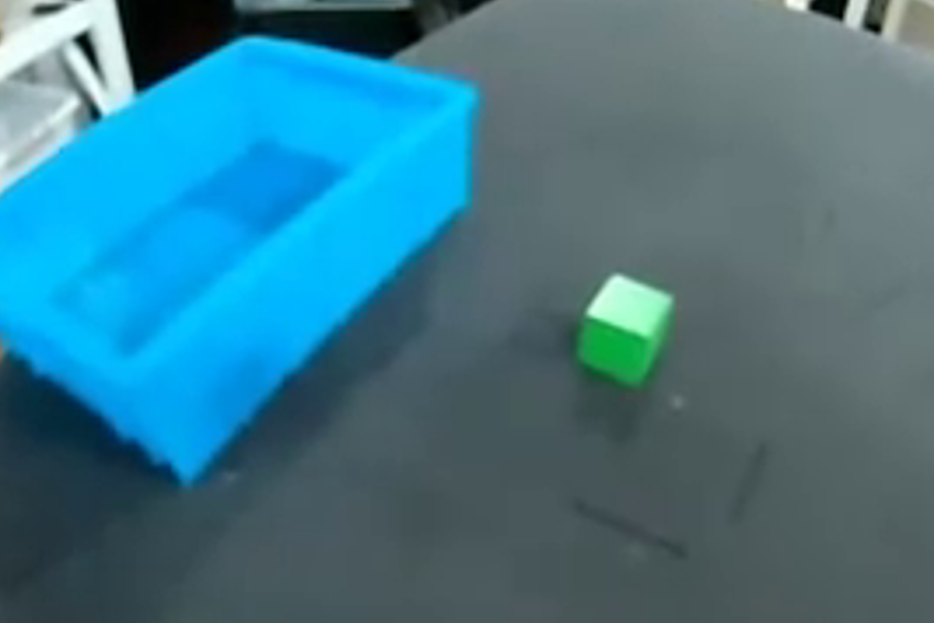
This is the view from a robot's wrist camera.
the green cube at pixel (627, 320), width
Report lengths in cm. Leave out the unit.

3.5

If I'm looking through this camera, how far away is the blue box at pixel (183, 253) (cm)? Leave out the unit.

35.5

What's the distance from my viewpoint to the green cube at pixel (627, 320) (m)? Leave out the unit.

0.305

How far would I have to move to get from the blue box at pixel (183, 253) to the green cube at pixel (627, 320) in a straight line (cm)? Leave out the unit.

23.5

